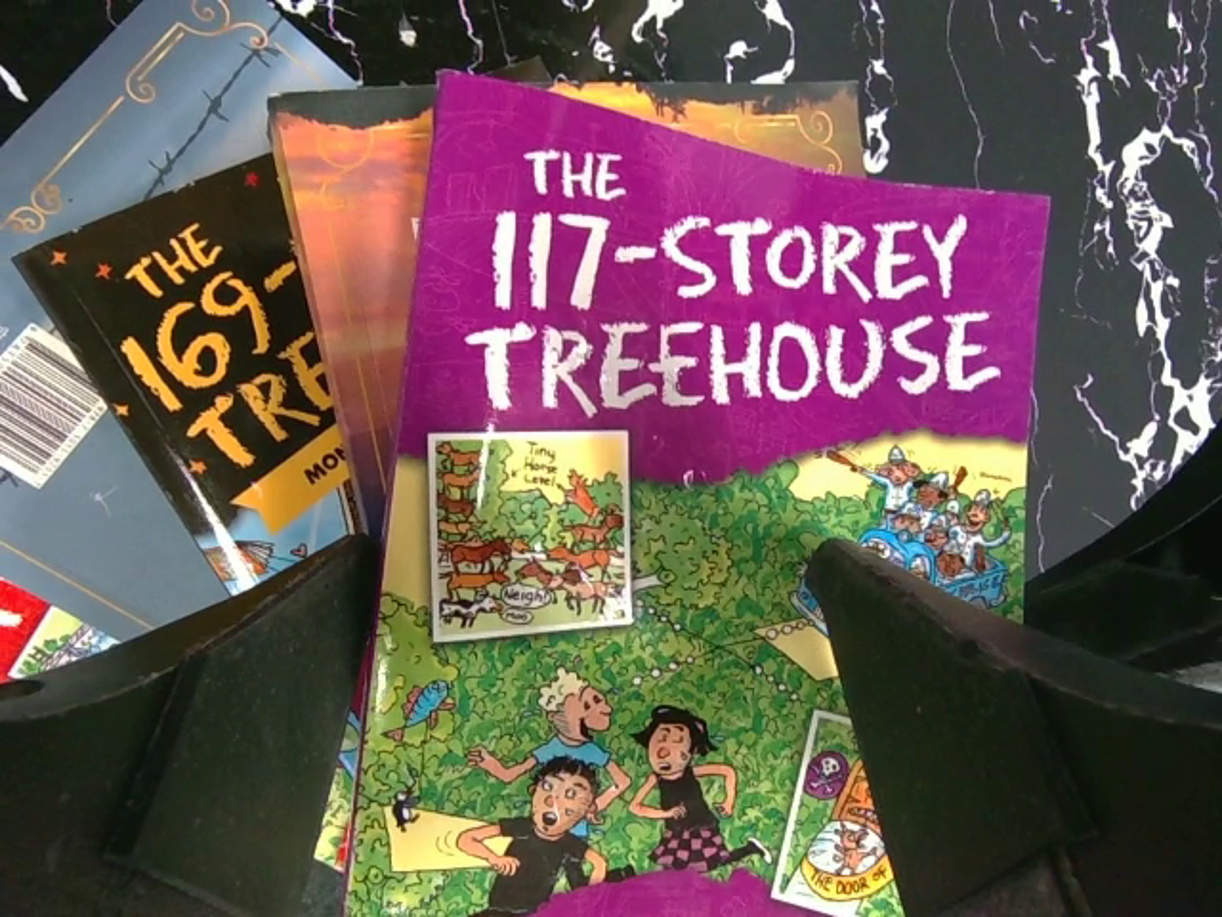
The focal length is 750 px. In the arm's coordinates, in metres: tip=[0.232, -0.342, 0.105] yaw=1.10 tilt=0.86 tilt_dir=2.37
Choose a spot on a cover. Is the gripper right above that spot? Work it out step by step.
Cover: at (804, 342)
Going straight down, the gripper lands at: (604, 562)
Gap right in the image ≈ 0.040 m
Gap up in the image ≈ 0.045 m
Image right, in the arm's axes = (cos(yaw), sin(yaw)) = (cos(1.10), sin(1.10)) = (0.454, 0.891)
Image up, in the arm's axes = (-sin(yaw), cos(yaw)) = (-0.891, 0.454)
Move = gap right * image right + gap up * image up = 0.040 * (0.454, 0.891) + 0.045 * (-0.891, 0.454) = (-0.022, 0.056) m
New position = tip + move = (0.232, -0.342) + (-0.022, 0.056) = (0.210, -0.286) m
Distance to move = sqrt((-0.022)^2 + 0.056^2) = 0.060 m
Lined up (within 0.02 m)? 0.060 >= 0.02, so no
